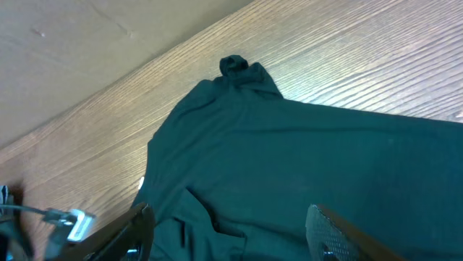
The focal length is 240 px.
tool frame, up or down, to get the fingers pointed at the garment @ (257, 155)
down
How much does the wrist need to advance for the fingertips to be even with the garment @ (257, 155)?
about 11 inches
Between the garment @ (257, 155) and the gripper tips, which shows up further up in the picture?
the garment @ (257, 155)
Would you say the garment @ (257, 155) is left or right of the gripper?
right
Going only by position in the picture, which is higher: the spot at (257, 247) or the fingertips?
the fingertips
